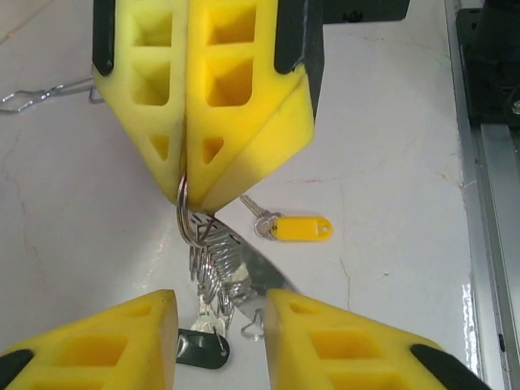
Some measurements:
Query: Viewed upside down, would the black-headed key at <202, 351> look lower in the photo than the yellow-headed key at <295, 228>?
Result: no
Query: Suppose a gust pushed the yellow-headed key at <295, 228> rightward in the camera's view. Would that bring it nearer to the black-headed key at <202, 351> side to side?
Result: no
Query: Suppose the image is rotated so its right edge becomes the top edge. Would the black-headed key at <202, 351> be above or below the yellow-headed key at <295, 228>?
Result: below
